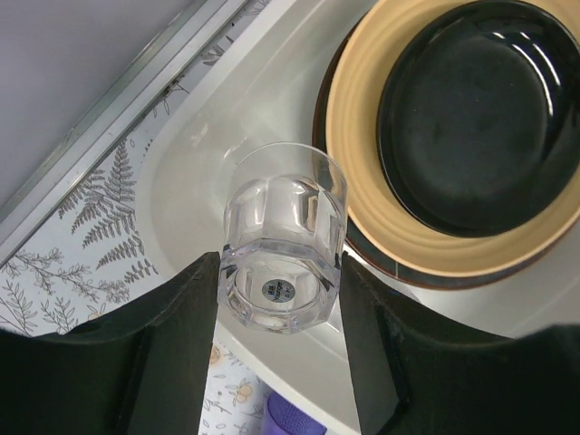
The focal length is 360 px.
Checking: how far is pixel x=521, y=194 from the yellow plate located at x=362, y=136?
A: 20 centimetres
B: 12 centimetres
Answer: B
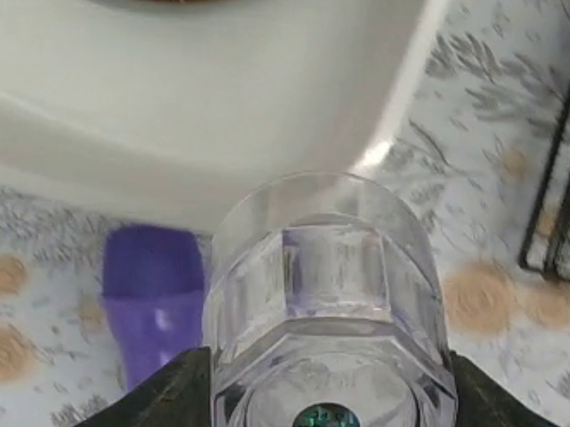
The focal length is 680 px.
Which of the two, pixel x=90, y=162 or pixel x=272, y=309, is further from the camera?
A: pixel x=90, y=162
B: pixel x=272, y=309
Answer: A
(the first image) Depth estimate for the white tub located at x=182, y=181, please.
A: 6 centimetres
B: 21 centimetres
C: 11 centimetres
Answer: B
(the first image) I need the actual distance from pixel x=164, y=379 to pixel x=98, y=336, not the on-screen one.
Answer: 2 centimetres
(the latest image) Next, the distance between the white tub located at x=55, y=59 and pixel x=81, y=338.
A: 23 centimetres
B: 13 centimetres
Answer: B
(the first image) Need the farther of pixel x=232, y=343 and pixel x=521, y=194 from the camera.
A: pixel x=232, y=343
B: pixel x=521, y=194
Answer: B
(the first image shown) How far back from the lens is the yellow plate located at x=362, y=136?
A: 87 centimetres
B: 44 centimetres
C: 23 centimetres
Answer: C
